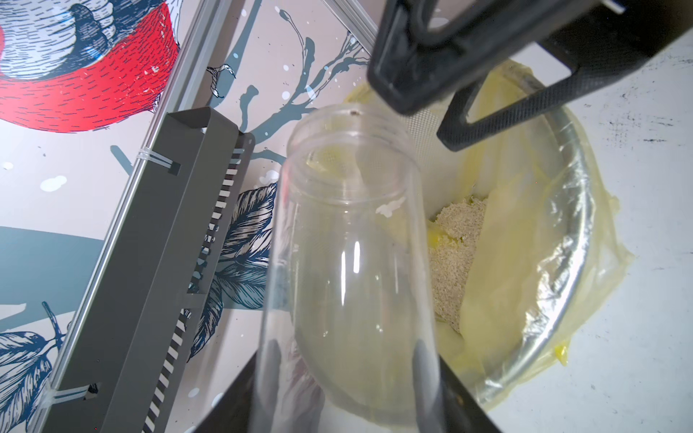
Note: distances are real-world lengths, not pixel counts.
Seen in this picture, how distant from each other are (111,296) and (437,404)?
39.5 centimetres

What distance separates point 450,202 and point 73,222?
54.4cm

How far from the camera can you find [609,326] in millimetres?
276

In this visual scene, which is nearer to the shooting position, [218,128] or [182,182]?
[218,128]

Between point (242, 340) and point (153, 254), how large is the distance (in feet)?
0.765

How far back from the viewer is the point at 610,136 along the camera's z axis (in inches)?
12.60

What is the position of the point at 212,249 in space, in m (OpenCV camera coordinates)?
(-0.155, 0.041, 0.284)

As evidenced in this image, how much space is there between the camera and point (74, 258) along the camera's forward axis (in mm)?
321

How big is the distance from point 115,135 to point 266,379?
423 mm

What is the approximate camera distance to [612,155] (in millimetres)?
314

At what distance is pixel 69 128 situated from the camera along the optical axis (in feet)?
1.027

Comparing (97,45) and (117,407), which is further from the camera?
(97,45)

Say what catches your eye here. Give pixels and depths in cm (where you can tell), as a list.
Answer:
- moldy rice (455, 240): 38.0 cm
- yellow bag (526, 231)
- held jar (349, 244)

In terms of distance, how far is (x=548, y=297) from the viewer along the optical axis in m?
0.108

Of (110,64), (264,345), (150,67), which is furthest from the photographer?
(150,67)

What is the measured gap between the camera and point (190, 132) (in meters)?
0.353

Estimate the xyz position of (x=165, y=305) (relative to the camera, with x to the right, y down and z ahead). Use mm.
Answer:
(-182, 89, 246)

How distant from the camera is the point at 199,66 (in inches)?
14.06
